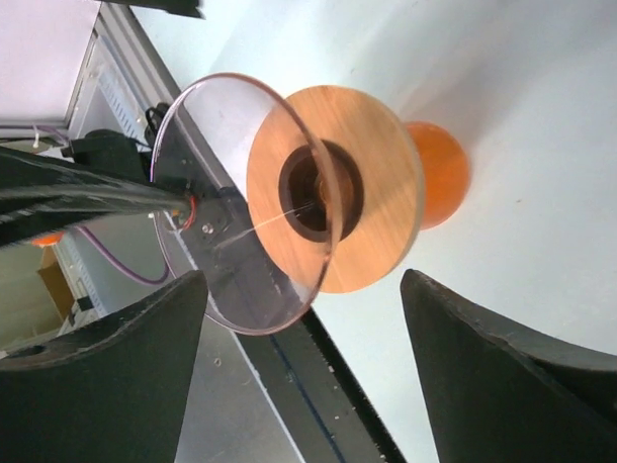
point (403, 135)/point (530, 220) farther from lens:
point (530, 220)
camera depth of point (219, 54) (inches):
18.1
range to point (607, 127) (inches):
10.0
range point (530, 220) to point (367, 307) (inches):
6.7
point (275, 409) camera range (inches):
19.9
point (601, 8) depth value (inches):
9.7
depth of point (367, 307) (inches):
15.5
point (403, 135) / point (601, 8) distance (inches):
6.8
